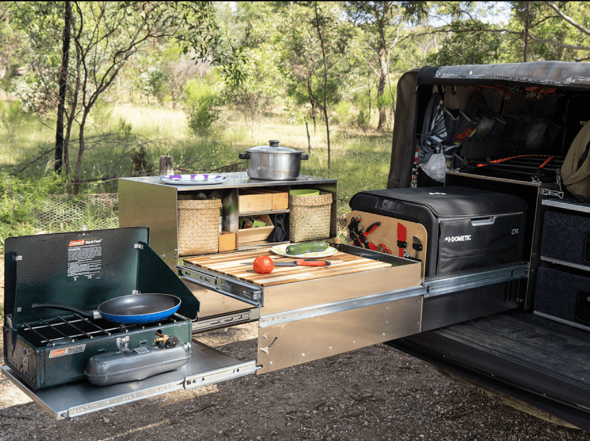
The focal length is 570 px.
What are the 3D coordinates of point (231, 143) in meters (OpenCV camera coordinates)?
(-1.79, -2.17, 15.98)

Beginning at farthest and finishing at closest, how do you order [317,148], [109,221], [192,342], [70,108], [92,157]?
[317,148] → [92,157] → [70,108] → [109,221] → [192,342]

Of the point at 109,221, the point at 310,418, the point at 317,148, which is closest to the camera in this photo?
the point at 310,418

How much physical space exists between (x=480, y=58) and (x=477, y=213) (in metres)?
8.17

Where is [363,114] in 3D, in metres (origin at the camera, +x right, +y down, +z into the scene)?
(2.36, -3.62, 19.41)

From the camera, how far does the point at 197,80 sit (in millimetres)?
21203

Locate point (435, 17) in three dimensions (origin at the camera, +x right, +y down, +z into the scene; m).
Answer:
(2.82, -4.07, 11.37)

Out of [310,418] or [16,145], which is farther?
[16,145]

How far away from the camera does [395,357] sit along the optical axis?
4.72 meters

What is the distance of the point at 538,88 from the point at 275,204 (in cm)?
212

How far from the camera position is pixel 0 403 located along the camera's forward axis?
147 inches

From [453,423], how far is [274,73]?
13746mm

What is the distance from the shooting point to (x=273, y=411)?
3.66 metres

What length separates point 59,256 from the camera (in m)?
2.43

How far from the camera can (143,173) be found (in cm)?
852

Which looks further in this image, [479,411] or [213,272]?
[479,411]

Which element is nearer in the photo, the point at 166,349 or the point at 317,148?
the point at 166,349

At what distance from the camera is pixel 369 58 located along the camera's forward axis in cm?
2170

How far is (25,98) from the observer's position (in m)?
14.5

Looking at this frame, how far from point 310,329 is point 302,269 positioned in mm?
366

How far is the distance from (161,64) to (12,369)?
22.5 m

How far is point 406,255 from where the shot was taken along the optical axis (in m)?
3.14

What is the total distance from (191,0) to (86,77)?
183cm
